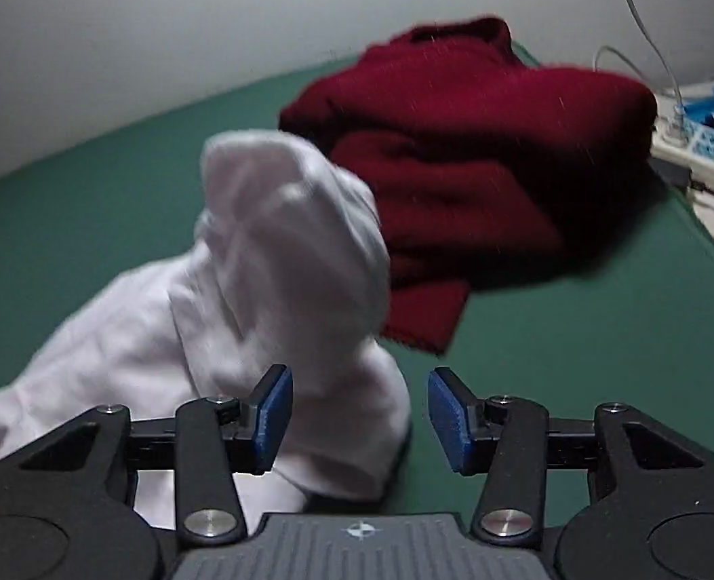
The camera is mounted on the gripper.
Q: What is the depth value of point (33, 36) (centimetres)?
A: 49.5 cm
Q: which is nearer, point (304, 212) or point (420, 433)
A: point (304, 212)
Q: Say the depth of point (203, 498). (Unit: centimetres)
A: 6.6 cm
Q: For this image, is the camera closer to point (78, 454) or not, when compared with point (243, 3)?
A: yes
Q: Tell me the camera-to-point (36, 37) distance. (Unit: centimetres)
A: 49.7 cm
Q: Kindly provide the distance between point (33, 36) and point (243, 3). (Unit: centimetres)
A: 28.7 cm
